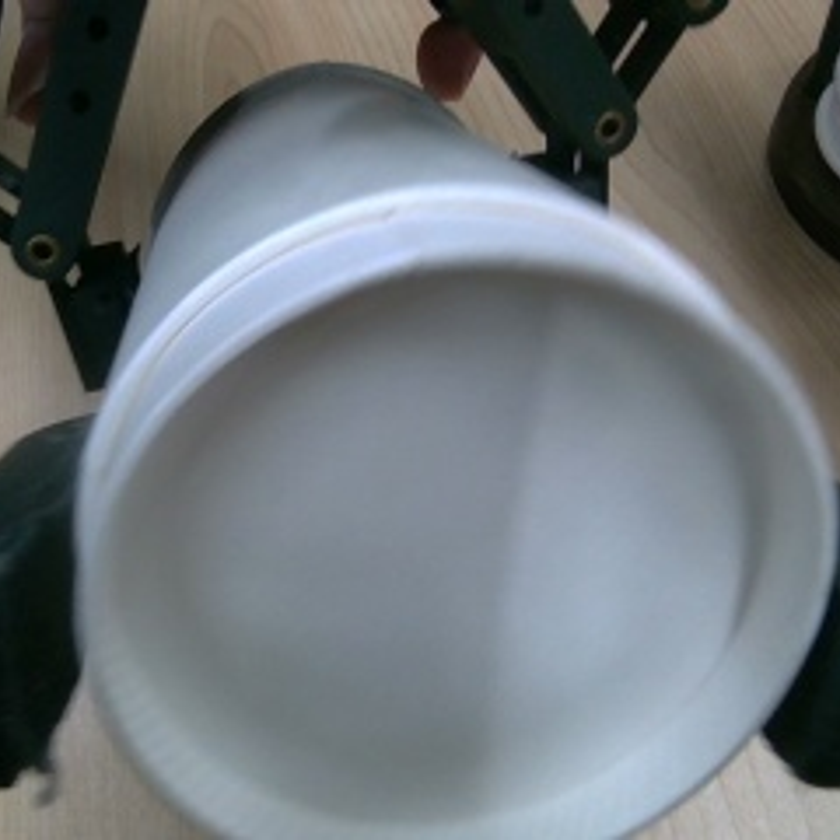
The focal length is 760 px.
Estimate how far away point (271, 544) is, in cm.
6.6
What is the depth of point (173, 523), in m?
0.064
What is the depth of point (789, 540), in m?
0.067
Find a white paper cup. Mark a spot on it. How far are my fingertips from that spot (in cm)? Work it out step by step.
Where the fingertips would meet: pixel (380, 477), depth ~ 11.2 cm
White paper cup: pixel (460, 526), depth ~ 6.6 cm
Ahead = object depth - fingertip depth = 6.6 - 11.2 = -4.6 cm
Right of the fingertips ~ 0.3 cm
Down from the fingertips ~ 0.1 cm
Straight-line distance = sqrt(ahead**2 + right**2 + down**2) = sqrt((-4.6)**2 + 0.3**2 + 0.1**2) = 4.6 cm
